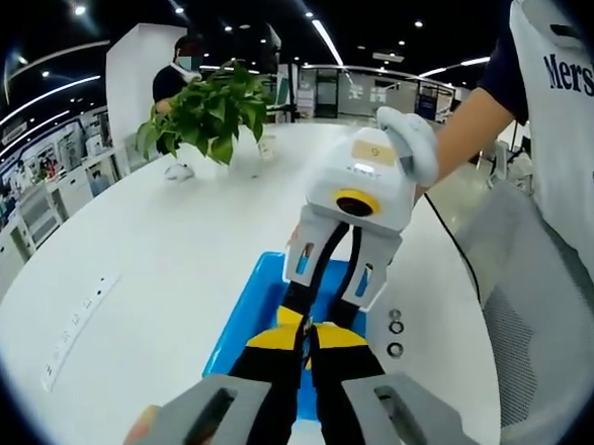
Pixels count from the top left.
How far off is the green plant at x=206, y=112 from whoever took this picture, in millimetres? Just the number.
423

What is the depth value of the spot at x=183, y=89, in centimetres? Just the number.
49.1

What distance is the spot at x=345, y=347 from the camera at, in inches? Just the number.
3.1

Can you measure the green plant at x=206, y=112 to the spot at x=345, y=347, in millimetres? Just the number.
520

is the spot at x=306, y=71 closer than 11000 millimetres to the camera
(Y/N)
Y.

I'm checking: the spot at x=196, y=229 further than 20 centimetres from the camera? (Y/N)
Y.

